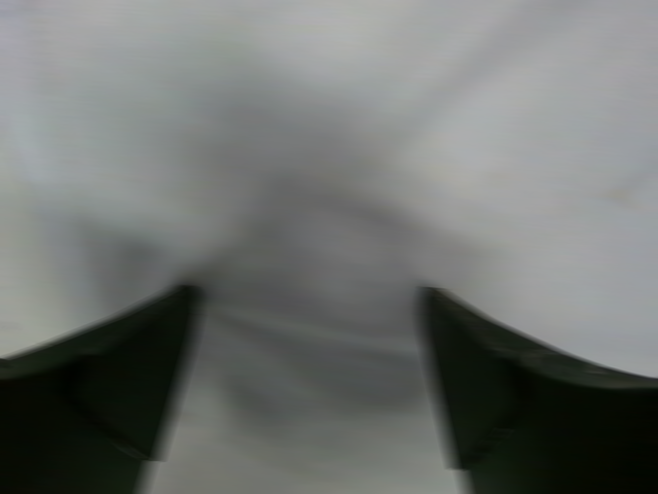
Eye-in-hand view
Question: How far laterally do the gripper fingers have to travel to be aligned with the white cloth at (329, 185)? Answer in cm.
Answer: 0.8cm right

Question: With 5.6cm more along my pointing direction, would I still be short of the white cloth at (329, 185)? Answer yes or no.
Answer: No

